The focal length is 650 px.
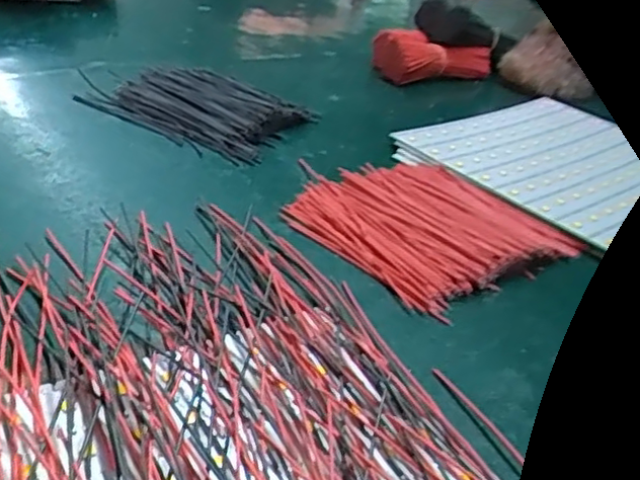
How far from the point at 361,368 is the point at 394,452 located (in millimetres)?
43

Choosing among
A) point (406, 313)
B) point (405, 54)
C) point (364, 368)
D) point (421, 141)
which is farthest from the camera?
point (405, 54)

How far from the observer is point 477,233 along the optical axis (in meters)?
0.375

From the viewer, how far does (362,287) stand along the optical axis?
0.341m

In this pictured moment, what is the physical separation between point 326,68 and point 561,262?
35.0 centimetres

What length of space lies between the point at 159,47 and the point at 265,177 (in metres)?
0.307

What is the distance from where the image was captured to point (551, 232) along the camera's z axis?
39.5 centimetres

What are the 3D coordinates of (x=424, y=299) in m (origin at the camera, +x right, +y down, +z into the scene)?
(0.054, 0.030, 0.332)

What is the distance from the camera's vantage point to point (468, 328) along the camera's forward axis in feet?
1.044

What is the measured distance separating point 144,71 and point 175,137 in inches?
3.93

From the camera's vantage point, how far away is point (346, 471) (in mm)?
230

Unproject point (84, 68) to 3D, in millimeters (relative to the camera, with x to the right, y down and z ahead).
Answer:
(-209, -152, 575)

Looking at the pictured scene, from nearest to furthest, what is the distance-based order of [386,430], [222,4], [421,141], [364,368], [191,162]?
[386,430] < [364,368] < [191,162] < [421,141] < [222,4]

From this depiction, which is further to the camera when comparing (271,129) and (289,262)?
(271,129)

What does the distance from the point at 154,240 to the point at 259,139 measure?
0.157m

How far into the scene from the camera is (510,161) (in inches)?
19.04

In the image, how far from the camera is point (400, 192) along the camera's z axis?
40.5 cm

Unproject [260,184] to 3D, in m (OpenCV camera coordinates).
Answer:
(-0.039, -0.036, 0.425)

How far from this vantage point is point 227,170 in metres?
0.440

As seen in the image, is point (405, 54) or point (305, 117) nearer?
point (305, 117)

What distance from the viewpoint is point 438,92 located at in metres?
0.640

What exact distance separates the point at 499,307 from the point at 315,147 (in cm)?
20.8
